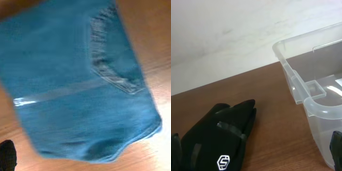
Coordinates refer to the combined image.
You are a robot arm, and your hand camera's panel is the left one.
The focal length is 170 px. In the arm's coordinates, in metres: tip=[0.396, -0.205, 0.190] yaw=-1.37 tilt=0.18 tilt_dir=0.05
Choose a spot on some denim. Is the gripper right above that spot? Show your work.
Denim: pixel (74, 87)
Spot straight below the gripper: (85, 80)
Offset right in the image ≈ -0.019 m
Offset up in the image ≈ -0.012 m
Image right, in the arm's axes = (cos(yaw), sin(yaw)) = (cos(-1.37), sin(-1.37)) = (0.199, -0.980)
Image up, in the arm's axes = (-sin(yaw), cos(yaw)) = (0.980, 0.199)
Move = offset right · image right + offset up · image up = -0.019 · (0.199, -0.980) + (-0.012) · (0.980, 0.199) = (-0.016, 0.016) m
New position = tip + move = (0.396, -0.205) + (-0.016, 0.016) = (0.380, -0.189) m
Length of the move = √((-0.016)² + 0.016²) = 0.023 m
Lined up (within 0.02 m)? 0.023 ≥ 0.02, so no
